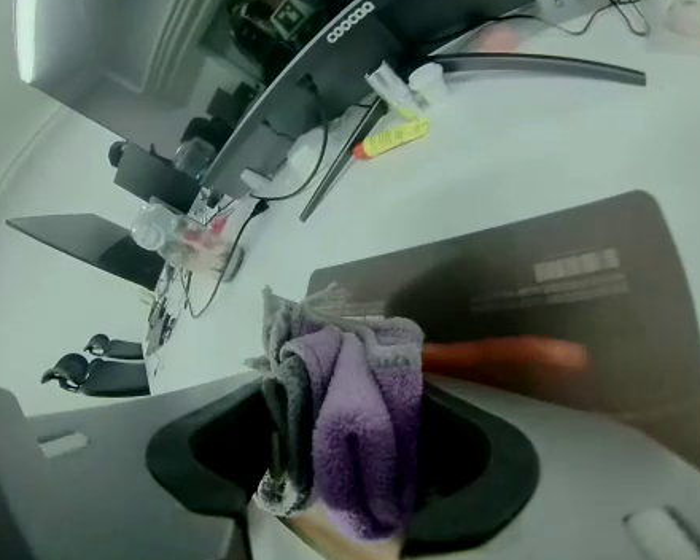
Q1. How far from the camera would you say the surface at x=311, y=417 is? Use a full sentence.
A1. Along the camera's viewing axis, the surface at x=311, y=417 is 3.3 inches out.

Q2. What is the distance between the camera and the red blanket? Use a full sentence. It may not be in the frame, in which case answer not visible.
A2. not visible

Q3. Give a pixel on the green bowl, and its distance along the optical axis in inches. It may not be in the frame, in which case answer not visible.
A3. not visible

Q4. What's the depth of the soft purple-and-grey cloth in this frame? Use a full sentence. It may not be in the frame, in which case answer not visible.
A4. The estimated depth of the soft purple-and-grey cloth from the camera is 2.6 inches.

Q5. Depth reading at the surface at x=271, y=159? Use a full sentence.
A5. Relative to the camera, the surface at x=271, y=159 sits at a depth of 16.4 inches.

